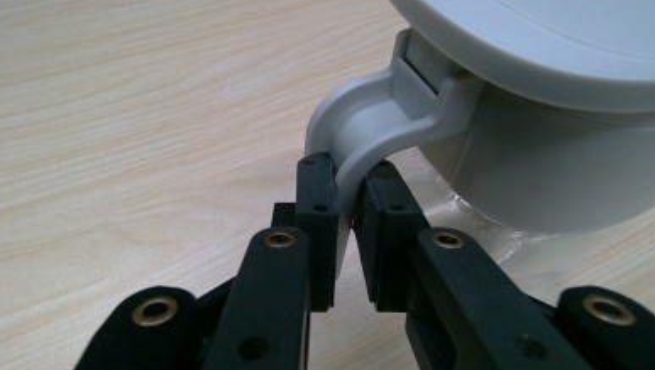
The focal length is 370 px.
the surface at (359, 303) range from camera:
15 cm
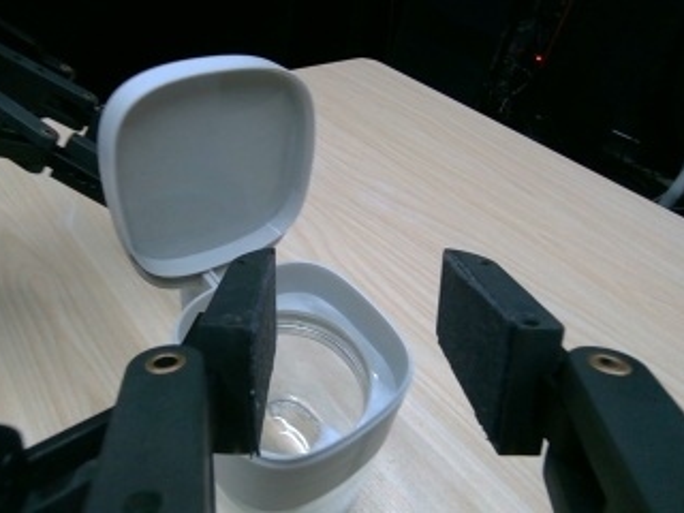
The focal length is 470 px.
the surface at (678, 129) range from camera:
164 cm
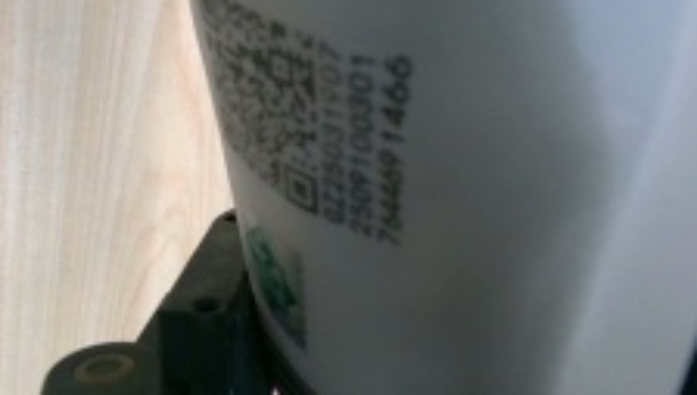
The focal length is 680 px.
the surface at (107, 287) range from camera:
23 cm
